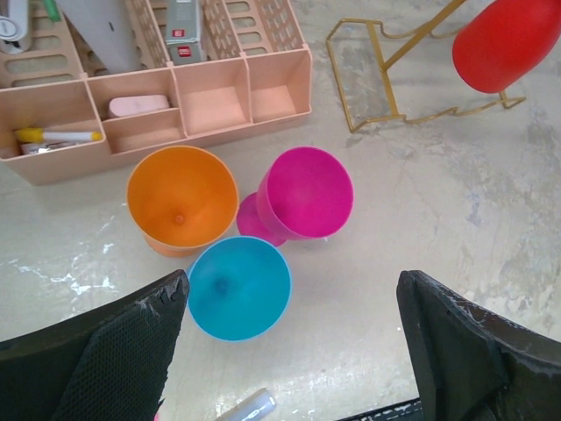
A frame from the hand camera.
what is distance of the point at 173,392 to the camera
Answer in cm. about 42.4 cm
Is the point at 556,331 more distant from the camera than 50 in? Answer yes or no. no
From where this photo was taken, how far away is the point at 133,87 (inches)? about 16.2 in
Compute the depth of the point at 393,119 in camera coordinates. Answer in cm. about 58.0 cm
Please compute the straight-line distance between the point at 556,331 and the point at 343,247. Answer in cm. about 43.0 cm
